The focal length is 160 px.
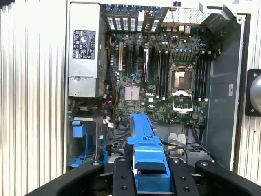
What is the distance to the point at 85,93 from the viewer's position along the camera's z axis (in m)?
0.376

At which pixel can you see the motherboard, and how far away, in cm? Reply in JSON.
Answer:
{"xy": [162, 81], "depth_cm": 51.8}

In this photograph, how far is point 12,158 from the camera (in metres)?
0.552

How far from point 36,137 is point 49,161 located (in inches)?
3.80

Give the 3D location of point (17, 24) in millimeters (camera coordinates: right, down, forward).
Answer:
(-373, -250, 529)

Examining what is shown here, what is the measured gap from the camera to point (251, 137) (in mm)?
559

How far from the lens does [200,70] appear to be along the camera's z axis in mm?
515

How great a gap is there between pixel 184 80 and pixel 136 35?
0.686ft

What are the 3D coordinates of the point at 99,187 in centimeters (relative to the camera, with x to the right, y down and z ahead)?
(-2.1, 5.7, 10.4)

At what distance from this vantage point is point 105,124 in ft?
1.573

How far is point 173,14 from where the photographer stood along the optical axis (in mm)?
398

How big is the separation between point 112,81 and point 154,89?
0.147 meters

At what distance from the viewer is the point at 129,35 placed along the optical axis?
1.681ft

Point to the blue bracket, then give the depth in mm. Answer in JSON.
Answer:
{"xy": [145, 151], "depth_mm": 113}

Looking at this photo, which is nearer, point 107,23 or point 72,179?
point 72,179

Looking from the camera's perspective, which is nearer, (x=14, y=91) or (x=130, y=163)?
(x=130, y=163)

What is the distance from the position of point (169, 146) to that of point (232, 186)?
0.374 m

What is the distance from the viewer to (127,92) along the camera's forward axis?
1.702 ft
